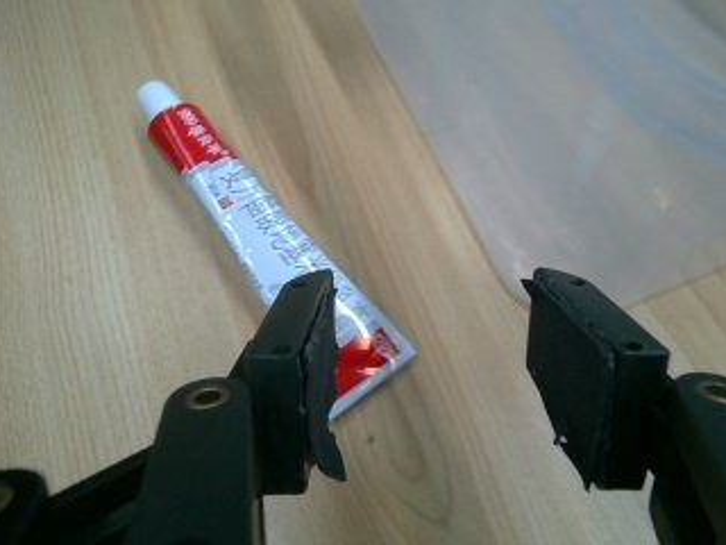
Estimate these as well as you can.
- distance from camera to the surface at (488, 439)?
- Somewhere near 14.9 centimeters.
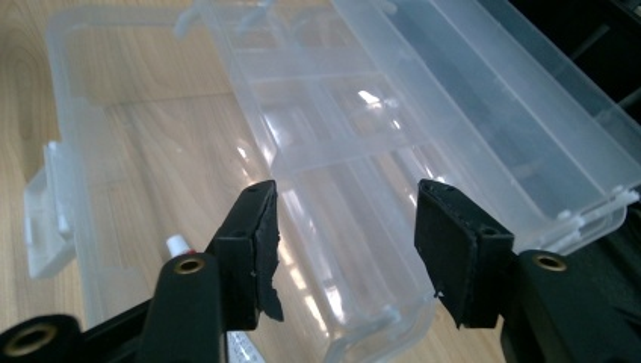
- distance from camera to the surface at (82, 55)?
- Somewhere near 28.2 centimeters.
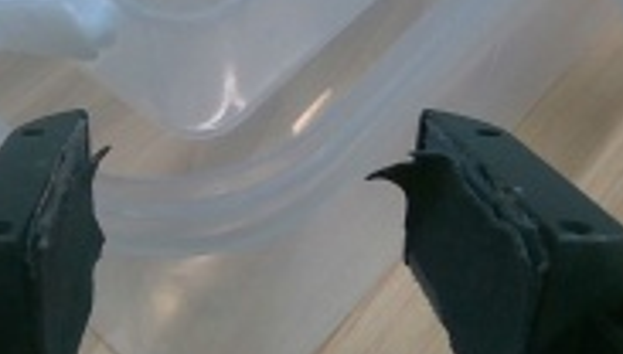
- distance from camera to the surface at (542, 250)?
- Somewhere near 8.1 centimeters.
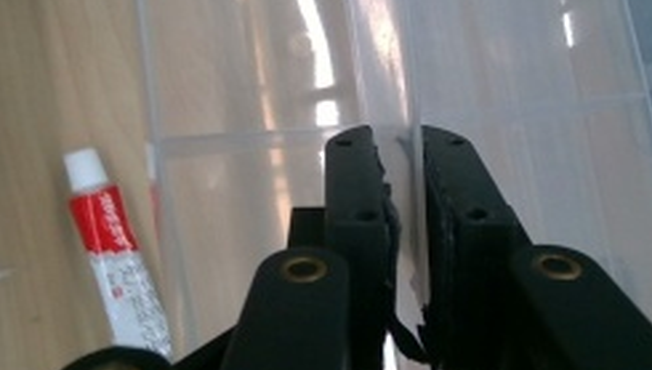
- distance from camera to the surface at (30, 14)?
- Somewhere near 25.8 centimeters.
